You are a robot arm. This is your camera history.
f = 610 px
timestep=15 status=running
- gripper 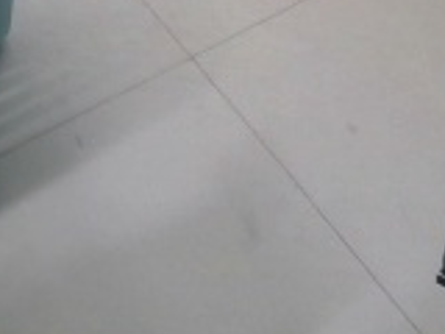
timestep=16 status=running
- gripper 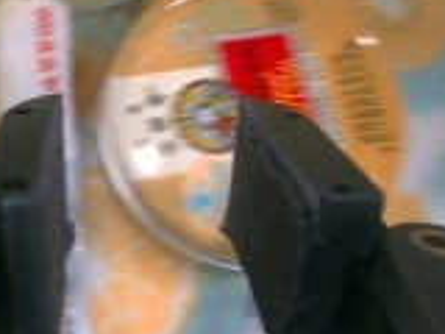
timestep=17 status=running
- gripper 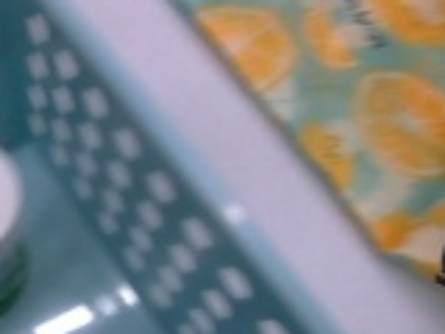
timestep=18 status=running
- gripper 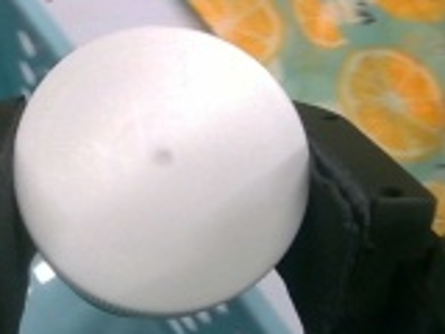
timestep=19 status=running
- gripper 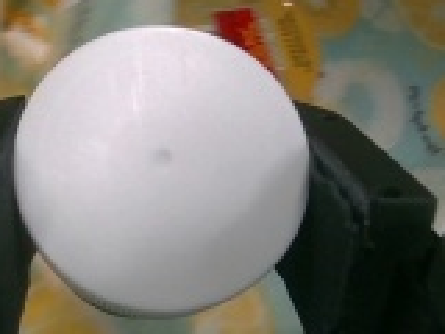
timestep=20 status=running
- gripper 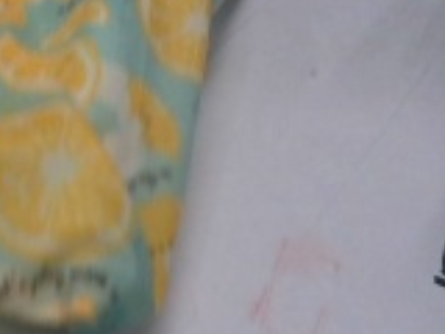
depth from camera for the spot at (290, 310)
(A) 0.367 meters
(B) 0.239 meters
(B)
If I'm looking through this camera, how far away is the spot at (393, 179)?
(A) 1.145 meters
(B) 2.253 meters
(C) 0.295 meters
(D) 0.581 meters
(C)
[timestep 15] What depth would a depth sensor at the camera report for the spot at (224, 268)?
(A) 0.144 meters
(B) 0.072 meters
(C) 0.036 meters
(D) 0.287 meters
(A)
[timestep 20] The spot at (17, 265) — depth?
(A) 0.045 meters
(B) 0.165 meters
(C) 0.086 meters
(B)
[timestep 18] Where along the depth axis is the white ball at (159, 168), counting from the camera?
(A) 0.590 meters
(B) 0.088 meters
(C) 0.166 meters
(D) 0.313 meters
(B)
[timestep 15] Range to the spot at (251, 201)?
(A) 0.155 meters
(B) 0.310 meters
(A)
